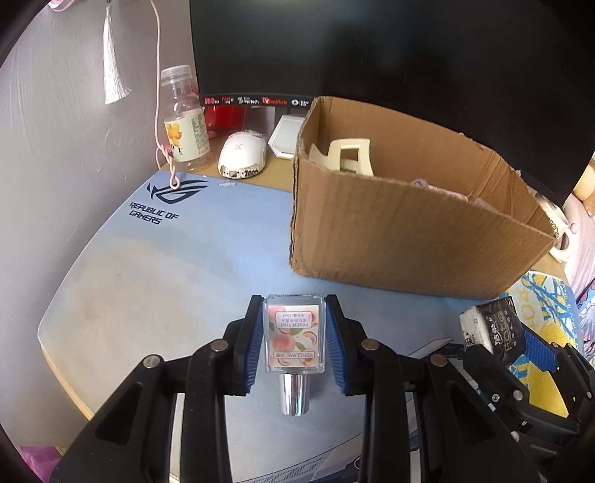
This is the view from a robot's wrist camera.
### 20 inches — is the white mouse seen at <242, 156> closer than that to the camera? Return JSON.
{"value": true}

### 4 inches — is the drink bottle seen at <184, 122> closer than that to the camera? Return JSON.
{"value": false}

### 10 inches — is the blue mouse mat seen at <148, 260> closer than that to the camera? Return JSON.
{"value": true}

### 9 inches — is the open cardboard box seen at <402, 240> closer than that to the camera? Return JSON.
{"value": true}

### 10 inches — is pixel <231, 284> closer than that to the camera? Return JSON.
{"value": true}

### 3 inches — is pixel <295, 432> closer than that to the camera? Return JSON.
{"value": false}

